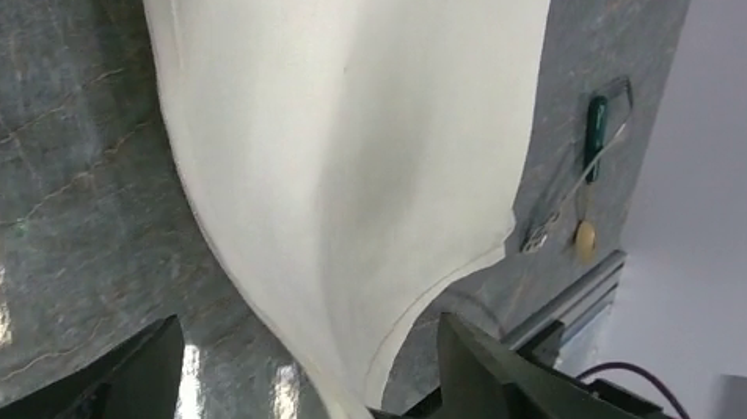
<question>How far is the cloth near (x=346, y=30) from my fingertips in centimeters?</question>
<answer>13.5</answer>
